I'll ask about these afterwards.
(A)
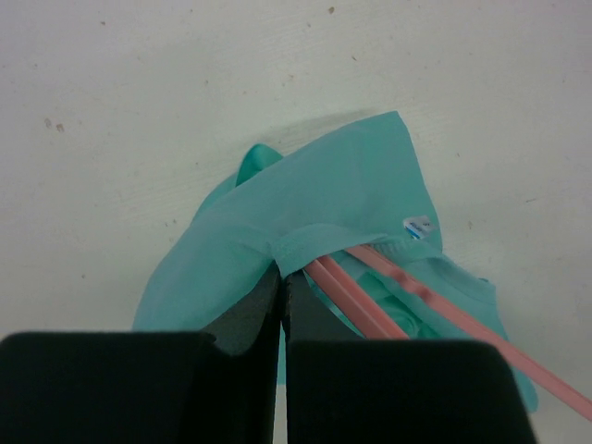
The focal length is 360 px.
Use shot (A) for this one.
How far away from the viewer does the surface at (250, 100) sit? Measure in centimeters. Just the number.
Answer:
32.2
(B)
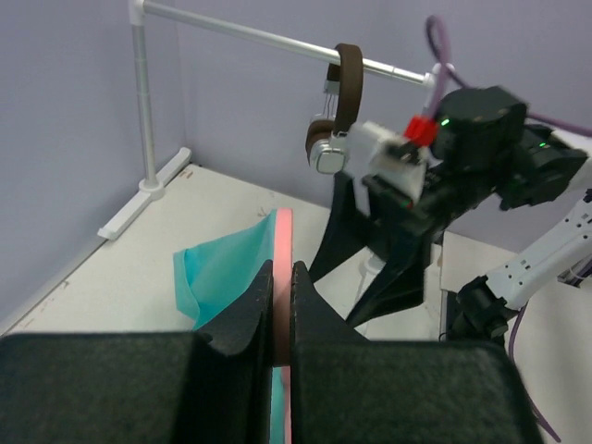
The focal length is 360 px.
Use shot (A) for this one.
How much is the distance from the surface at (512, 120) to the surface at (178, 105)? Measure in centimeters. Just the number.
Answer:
30.9
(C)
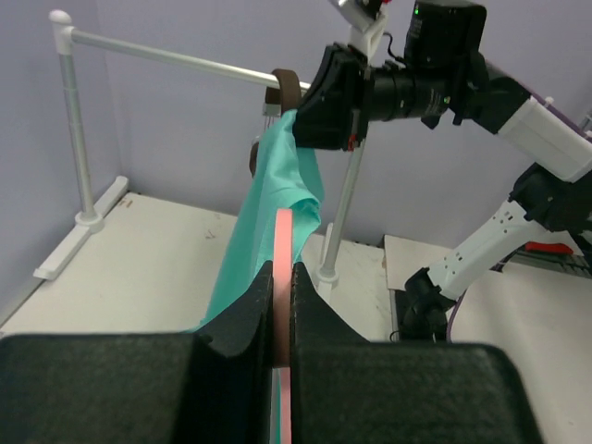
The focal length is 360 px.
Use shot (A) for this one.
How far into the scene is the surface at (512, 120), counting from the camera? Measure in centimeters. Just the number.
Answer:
33.5
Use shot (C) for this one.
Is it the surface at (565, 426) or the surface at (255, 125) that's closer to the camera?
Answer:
surface at (565, 426)
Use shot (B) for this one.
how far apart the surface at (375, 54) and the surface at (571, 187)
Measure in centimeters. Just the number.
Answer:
47.9
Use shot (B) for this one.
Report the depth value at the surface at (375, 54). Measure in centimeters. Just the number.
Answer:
72.5
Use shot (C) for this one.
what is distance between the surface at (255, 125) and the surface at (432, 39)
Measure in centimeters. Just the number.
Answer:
55.2
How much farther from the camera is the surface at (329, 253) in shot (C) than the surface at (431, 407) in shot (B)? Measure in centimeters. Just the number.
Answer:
75.2
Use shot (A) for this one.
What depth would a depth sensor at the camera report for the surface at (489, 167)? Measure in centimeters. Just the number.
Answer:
33.6
